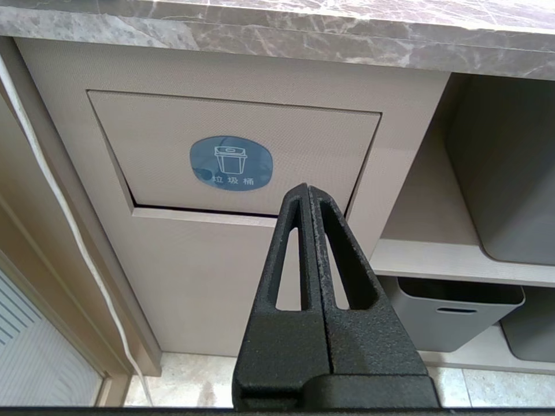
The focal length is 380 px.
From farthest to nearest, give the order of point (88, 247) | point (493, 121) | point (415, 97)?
point (493, 121) → point (88, 247) → point (415, 97)

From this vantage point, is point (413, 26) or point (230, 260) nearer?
point (413, 26)

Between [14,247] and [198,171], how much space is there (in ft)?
0.80

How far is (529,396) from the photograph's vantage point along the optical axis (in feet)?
3.00

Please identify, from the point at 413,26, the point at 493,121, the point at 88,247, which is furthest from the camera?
the point at 493,121

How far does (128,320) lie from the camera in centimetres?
69.4

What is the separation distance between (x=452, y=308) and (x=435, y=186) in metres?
0.24

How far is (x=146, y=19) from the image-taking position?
0.28 metres

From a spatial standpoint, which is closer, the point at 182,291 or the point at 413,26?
the point at 413,26

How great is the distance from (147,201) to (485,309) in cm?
65.1

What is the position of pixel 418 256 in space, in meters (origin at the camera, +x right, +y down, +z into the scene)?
(0.239, 0.082, 0.641)

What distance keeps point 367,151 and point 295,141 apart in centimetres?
8.2

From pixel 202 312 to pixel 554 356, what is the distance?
0.84m

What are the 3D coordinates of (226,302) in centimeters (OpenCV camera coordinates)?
(-9.7, 17.9, 70.9)

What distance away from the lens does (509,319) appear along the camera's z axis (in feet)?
3.12

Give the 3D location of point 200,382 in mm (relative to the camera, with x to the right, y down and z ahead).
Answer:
(-184, 418, 889)

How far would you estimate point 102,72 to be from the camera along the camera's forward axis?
1.152 ft

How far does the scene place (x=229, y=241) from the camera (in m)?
0.56

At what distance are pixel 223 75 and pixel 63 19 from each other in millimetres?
131

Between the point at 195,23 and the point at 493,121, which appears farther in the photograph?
the point at 493,121

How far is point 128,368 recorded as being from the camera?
0.86 meters

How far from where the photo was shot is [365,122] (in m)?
0.39

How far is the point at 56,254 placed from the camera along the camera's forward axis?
522 millimetres
